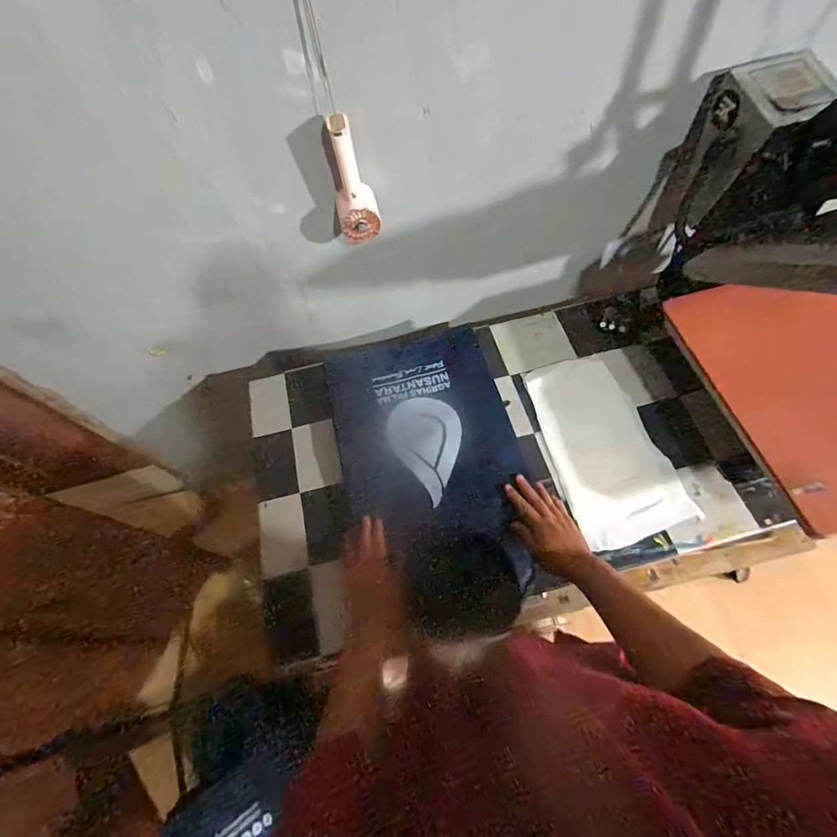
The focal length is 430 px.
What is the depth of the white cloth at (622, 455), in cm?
73.0
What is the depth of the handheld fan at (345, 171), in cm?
59.8
